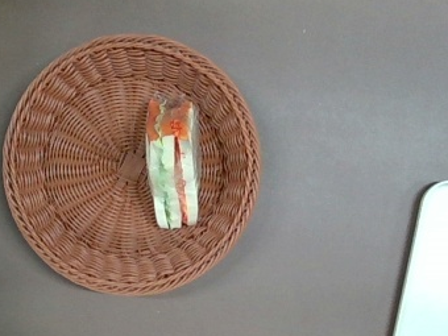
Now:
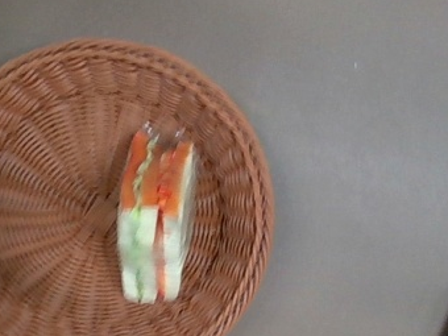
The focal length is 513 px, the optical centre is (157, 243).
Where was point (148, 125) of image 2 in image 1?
[158, 93]
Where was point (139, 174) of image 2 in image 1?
[157, 122]
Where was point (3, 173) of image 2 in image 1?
[55, 146]
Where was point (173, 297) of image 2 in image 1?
[194, 221]
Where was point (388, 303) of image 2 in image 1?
[361, 208]
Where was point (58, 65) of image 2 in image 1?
[88, 58]
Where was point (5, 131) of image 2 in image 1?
[54, 114]
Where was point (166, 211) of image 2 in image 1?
[180, 138]
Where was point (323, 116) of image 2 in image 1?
[286, 72]
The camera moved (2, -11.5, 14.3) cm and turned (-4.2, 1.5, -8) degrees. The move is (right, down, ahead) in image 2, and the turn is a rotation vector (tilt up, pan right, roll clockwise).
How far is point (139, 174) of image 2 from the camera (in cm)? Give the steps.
In image 1: (157, 122)
Lens distortion: small
Without the rotation = (157, 122) rotated by (4.2, -1.5, 8) degrees = (163, 82)
Disparity in y = 82 − 174 = -92 px
Pixels from centre = 82 − 243 = -161 px
Depth = (focal length × move down − pixels from centre × move ahead) / disparity = (513 × (-11.5) − (-161) × 14.3) / (-92) = (-5899.5 − (-2302.3)) / (-92) = -3597.2 / (-92) = 39.1 cm
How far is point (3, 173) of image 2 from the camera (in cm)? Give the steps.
In image 1: (55, 146)
Lens distortion: small
Without the rotation = (55, 146) rotated by (4.2, -1.5, 8) degrees = (57, 91)
Disparity in y = 91 − 173 = -82 px
Pixels from centre = 91 − 243 = -152 px
Depth = (focal length × move down − pixels from centre × move ahead) / disparity = (513 × (-11.5) − (-152) × 14.3) / (-82) = (-5899.5 − (-2173.6)) / (-82) = -3725.9 / (-82) = 45.4 cm
